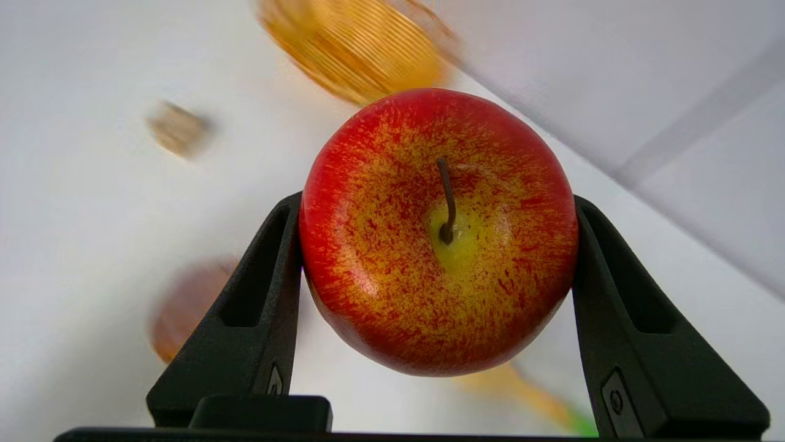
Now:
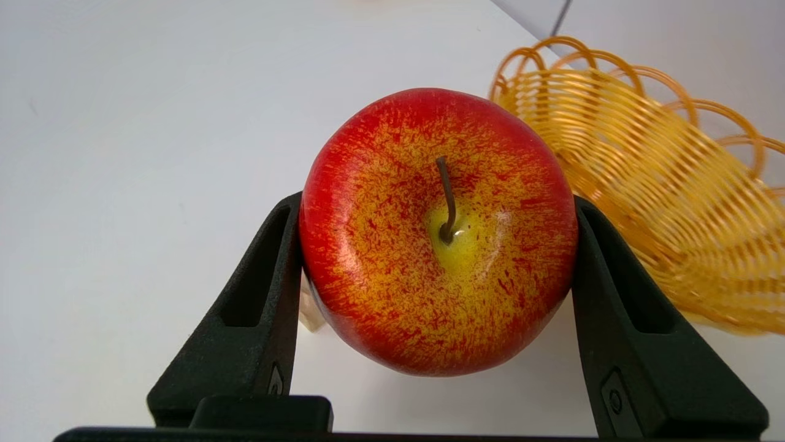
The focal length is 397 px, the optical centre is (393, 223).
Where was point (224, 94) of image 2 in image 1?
[74, 40]
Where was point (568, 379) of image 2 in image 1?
hidden
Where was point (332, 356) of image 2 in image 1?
[204, 184]
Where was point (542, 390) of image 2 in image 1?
hidden
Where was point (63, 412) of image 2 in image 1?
[43, 236]
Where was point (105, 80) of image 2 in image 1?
out of view
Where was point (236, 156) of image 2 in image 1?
[102, 85]
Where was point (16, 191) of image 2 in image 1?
out of view
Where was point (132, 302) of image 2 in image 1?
[61, 180]
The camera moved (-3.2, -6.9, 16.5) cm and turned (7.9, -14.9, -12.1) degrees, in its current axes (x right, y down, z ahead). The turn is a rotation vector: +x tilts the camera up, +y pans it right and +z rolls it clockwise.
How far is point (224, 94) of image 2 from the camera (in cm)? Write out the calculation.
Same point in image 1: (74, 40)
Lens distortion: small
With the camera's turn undone = (74, 40) rotated by (-7.9, 14.9, 12.1) degrees = (258, 81)
Shift in x = 258 − 224 = 34 px
Pixels from centre = 258 − 393 = -135 px
Depth = (focal length × move right − pixels from centre × move ahead) ÷ shift = (397 × (-3.2) − (-135) × 16.5) ÷ 34 = (-1270.4 − (-2227.5)) ÷ 34 = 957.1 ÷ 34 = 28.2 cm
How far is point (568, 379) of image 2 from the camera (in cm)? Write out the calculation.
Same point in image 1: hidden, so can't triangulate
Estimated depth ≈ 18.8 cm
